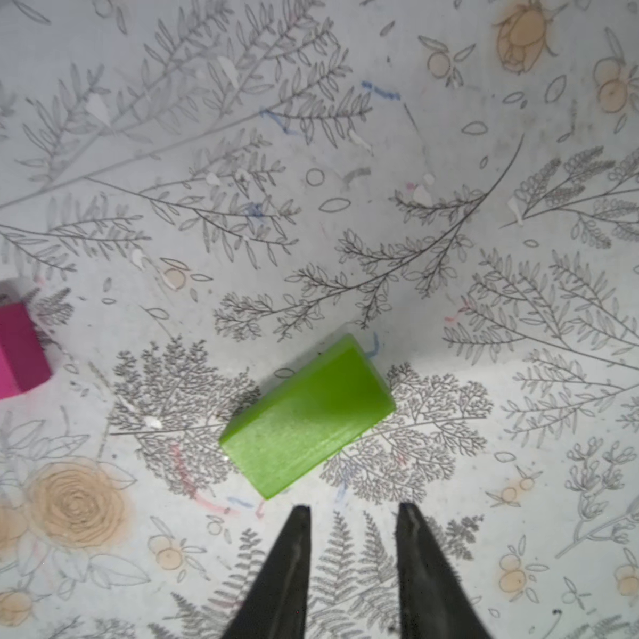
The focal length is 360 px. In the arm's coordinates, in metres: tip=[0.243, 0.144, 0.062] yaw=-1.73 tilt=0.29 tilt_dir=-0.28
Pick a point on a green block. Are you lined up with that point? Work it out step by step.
Green block: at (307, 414)
Where the gripper would land: (352, 447)
Gap right in the image ≈ -0.016 m
Gap up in the image ≈ 0.012 m
Image right, in the arm's axes = (cos(yaw), sin(yaw)) = (cos(-1.73), sin(-1.73)) = (-0.159, -0.987)
Image up, in the arm's axes = (-sin(yaw), cos(yaw)) = (0.987, -0.159)
Move = gap right × image right + gap up × image up = -0.016 × (-0.159, -0.987) + 0.012 × (0.987, -0.159) = (0.014, 0.014) m
Target = tip + move = (0.243, 0.144) + (0.014, 0.014) = (0.257, 0.158) m
Length of the move = √(0.014² + 0.014²) = 0.01980 m
Lined up (within 0.02 m)? 0.01980 < 0.02, so yes
